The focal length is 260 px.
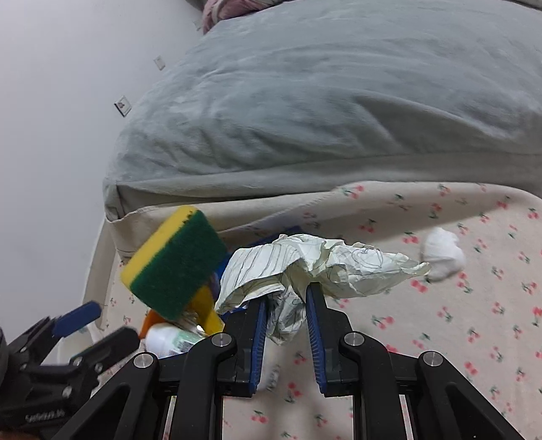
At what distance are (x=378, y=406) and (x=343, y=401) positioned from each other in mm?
162

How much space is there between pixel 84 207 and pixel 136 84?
727mm

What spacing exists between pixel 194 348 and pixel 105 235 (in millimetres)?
984

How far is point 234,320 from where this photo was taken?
9.2 centimetres

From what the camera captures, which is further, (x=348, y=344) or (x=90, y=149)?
(x=90, y=149)

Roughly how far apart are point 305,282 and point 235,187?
0.13 meters

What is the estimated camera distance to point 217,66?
0.29 metres

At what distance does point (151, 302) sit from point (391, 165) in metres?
0.23

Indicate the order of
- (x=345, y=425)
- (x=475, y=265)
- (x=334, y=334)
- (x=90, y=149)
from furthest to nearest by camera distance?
1. (x=90, y=149)
2. (x=475, y=265)
3. (x=345, y=425)
4. (x=334, y=334)

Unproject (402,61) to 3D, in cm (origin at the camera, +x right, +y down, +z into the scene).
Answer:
(13.5, -17.0, 20.9)

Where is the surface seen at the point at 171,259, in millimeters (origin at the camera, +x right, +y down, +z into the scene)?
(-75, 30, 185)

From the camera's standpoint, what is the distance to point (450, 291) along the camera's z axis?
0.18m

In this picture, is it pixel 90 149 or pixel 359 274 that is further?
pixel 90 149

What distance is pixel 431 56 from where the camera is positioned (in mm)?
207

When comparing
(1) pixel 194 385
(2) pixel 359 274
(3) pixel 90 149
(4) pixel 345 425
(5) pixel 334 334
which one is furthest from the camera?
(3) pixel 90 149

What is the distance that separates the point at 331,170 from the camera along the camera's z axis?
0.705ft

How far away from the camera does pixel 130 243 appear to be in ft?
0.91

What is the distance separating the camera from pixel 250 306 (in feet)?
0.32

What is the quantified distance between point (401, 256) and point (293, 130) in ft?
0.45

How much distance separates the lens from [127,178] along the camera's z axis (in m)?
0.24

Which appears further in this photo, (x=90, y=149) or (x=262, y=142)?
(x=90, y=149)

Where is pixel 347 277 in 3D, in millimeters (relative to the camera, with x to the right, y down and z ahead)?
(35, 27, 113)

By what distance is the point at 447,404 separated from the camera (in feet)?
0.13
